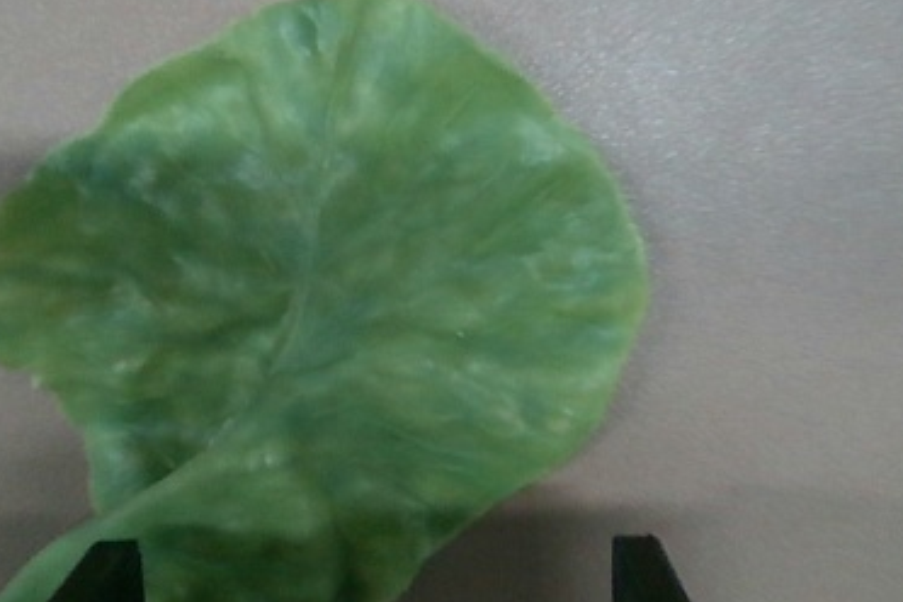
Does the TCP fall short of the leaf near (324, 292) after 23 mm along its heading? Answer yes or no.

no

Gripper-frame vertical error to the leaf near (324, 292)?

up: 46 mm

